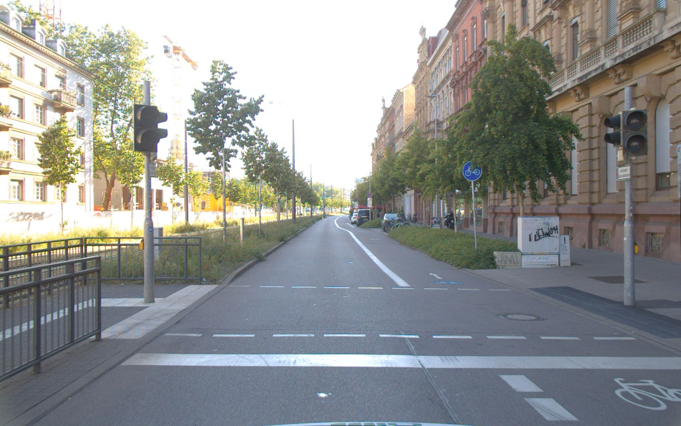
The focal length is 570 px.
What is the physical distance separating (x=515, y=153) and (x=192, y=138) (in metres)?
10.2

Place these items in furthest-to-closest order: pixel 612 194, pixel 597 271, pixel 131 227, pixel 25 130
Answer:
pixel 25 130 > pixel 131 227 > pixel 612 194 > pixel 597 271

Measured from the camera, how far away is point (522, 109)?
1975cm

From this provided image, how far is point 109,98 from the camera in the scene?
62789mm

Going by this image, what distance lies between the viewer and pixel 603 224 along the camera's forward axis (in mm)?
21853

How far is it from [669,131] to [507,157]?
5505mm

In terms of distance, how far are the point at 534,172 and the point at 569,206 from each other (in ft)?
28.3

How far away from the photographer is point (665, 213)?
17657 mm

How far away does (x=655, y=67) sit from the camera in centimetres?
1809

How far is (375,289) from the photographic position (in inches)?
472

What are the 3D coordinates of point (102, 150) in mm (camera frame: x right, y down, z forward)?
(-27913, -6431, 65551)

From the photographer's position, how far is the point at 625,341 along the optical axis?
7080 millimetres

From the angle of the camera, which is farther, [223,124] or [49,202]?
[49,202]

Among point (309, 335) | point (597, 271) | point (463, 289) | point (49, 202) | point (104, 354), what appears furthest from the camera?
point (49, 202)

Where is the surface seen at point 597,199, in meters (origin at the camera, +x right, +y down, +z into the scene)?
(9.82, -0.38, 22.35)

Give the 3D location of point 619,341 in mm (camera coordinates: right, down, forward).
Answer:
(3408, 1561, 7126)

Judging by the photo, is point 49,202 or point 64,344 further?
point 49,202

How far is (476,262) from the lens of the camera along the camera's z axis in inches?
685

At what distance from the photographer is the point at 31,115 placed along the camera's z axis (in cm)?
4794

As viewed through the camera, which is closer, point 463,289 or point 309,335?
point 309,335

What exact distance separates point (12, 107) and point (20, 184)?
19.2ft

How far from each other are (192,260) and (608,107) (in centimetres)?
1611

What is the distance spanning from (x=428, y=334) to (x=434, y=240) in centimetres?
1828
